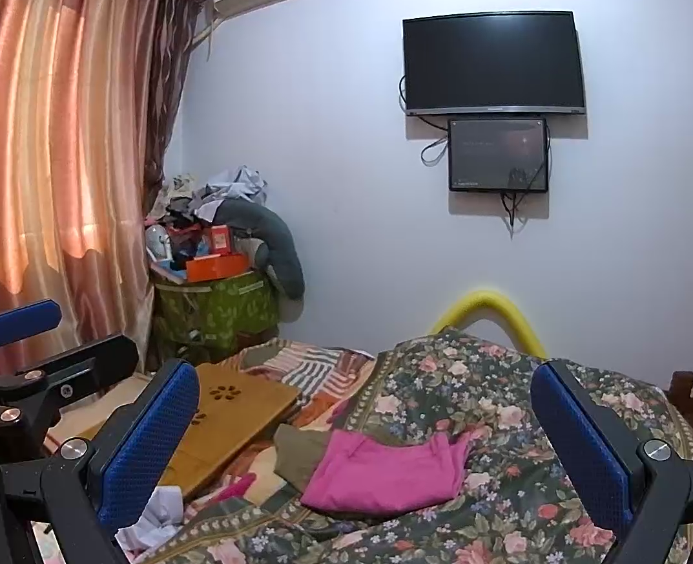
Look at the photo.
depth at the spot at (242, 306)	5.6 feet
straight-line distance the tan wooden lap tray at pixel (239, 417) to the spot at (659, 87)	6.1 feet
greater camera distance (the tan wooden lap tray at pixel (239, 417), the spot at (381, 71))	the spot at (381, 71)
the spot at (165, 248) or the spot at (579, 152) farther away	the spot at (165, 248)
